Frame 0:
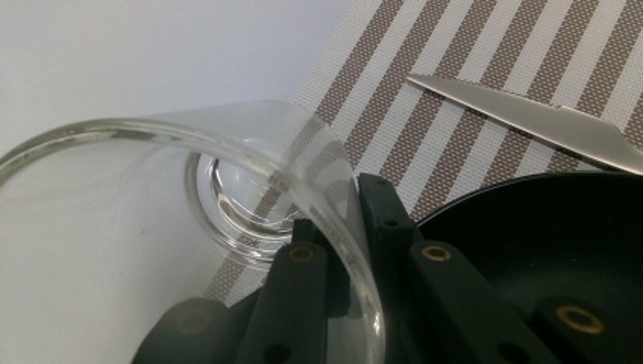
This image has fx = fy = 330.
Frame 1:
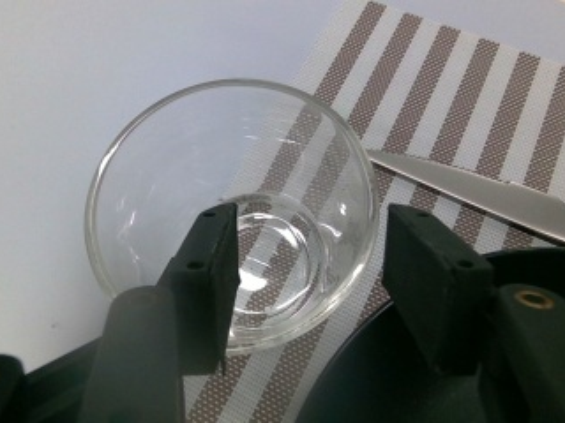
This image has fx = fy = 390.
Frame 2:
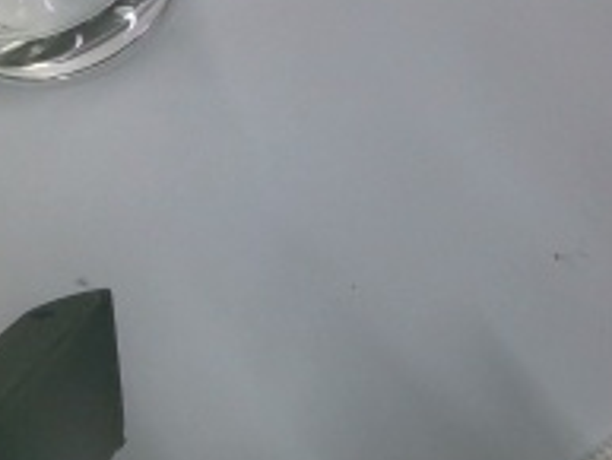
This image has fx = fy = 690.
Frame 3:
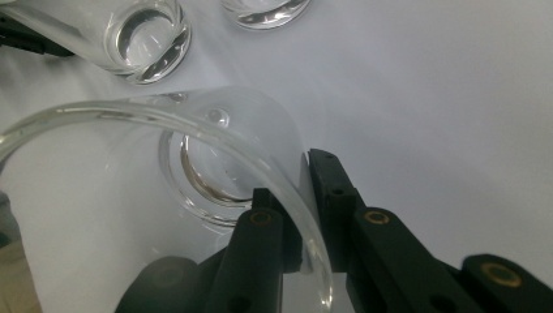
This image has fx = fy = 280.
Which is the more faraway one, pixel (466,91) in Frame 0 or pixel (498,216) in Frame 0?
It's pixel (466,91) in Frame 0.
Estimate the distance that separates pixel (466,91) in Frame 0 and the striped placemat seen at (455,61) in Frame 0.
Roughly 0.7 inches in a straight line.
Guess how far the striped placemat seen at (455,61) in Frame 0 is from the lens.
6.9 inches.
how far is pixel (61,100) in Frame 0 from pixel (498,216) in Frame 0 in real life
Estimated: 9.9 inches.
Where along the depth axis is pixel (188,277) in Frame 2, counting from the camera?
Approximately 5.9 inches.
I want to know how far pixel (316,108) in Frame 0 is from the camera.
It's roughly 7.0 inches from the lens.
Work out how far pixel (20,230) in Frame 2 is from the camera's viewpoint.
Close to 6.2 inches.
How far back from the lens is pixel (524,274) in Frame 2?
I'd estimate 5.6 inches.
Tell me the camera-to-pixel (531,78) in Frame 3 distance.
It's 5.4 inches away.
